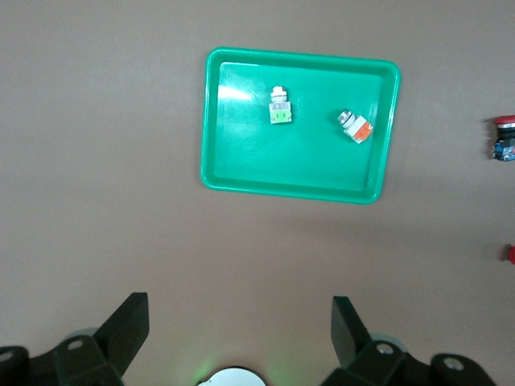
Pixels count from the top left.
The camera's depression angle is 77 degrees.
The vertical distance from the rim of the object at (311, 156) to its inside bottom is 2.2 cm.
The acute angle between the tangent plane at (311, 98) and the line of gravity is 90 degrees.
